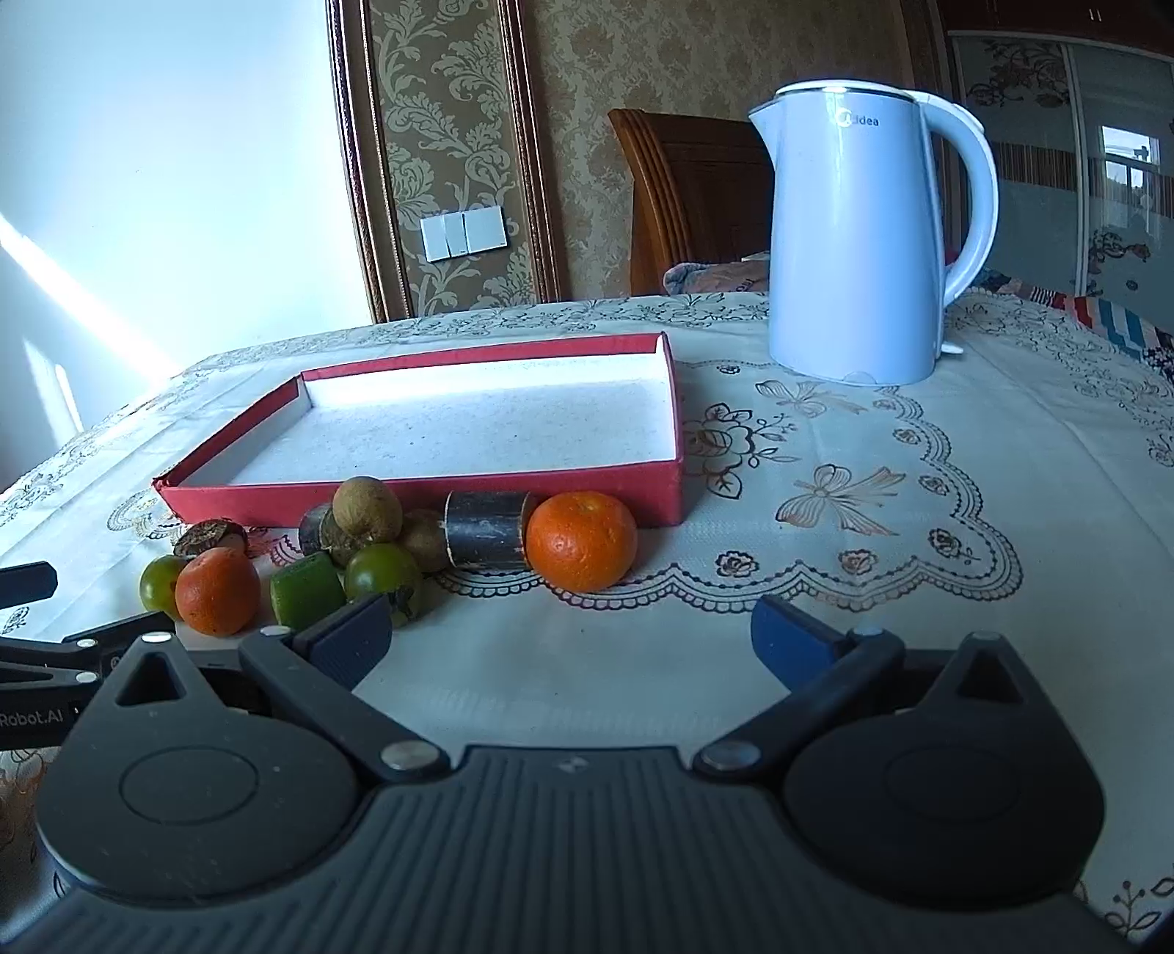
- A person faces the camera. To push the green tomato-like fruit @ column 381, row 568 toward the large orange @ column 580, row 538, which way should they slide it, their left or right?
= left
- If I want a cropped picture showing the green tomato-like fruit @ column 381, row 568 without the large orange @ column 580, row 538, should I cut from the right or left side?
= right
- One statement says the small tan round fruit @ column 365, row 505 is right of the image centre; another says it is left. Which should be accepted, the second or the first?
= the second
